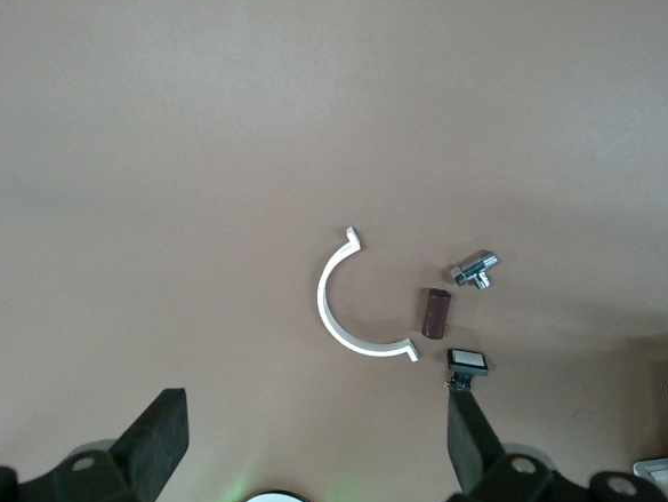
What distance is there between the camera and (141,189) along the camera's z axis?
1.978 ft

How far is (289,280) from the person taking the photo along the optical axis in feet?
2.010

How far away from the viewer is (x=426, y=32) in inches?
20.13

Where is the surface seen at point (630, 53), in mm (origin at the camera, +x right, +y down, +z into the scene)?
(339, -226, 491)

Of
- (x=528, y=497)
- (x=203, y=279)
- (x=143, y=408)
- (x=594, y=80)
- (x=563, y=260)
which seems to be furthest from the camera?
(x=143, y=408)

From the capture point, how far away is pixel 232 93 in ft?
1.823

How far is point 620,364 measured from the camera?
0.588 metres

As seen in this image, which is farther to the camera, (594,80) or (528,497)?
(594,80)

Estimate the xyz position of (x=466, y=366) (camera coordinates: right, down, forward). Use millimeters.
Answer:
(176, 153, 582)

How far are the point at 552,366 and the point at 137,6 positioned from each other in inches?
28.03

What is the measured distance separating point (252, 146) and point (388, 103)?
0.180m

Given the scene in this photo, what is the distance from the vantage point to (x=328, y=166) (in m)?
0.566

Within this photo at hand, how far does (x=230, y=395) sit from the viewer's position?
67.1cm

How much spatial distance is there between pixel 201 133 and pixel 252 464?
1.664 ft

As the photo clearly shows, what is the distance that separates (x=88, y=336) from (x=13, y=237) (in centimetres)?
17.8

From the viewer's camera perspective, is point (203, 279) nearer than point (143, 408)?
Yes

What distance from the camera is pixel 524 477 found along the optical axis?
0.100 m

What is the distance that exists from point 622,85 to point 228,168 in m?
0.487

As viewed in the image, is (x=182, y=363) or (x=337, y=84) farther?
(x=182, y=363)

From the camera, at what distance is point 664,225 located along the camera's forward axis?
1.756 feet

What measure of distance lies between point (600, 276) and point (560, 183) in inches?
5.30

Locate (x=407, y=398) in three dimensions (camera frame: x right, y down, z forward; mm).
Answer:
(106, 213, 639)

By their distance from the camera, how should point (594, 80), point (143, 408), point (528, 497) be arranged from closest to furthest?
point (528, 497) → point (594, 80) → point (143, 408)
